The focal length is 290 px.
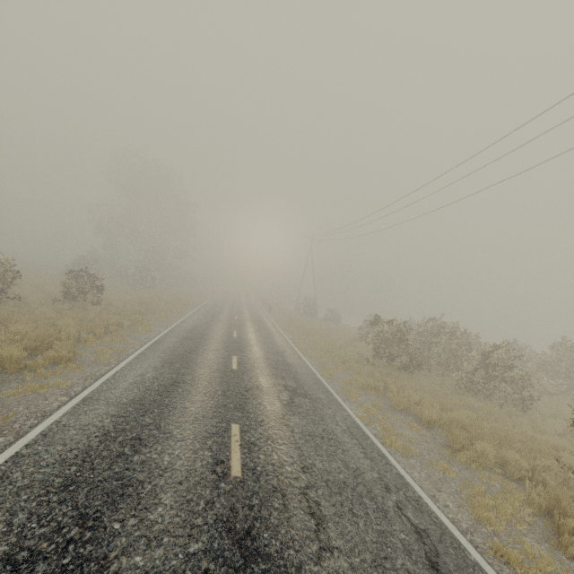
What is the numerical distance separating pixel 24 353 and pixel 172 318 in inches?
486

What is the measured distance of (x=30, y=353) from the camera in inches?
363

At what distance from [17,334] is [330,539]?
12471mm

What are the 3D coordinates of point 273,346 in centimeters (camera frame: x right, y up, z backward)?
(-73, -333, -1603)

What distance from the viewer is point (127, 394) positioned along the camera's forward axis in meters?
7.23

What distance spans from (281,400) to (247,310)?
23.9 meters

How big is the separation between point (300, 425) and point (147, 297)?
80.0 ft

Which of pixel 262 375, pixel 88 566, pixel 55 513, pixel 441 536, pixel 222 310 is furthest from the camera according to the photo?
pixel 222 310

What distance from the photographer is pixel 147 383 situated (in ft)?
26.5

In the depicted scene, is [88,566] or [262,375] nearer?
[88,566]

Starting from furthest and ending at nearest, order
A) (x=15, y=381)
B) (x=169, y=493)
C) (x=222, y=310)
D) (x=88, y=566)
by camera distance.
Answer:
1. (x=222, y=310)
2. (x=15, y=381)
3. (x=169, y=493)
4. (x=88, y=566)

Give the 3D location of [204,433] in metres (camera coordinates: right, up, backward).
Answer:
(-1.73, -3.06, -5.99)

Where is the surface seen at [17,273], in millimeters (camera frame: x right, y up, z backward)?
(-13829, 667, -14727)

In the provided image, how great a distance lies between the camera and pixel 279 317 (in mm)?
34469

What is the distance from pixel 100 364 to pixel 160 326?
7.71 m

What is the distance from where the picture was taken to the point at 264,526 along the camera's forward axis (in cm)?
397

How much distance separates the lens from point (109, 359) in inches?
383

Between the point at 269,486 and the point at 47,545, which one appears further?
the point at 269,486

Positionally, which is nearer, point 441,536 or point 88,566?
point 88,566

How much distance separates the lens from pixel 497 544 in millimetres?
4648

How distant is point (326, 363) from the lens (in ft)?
49.7

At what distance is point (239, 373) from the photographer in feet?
33.5
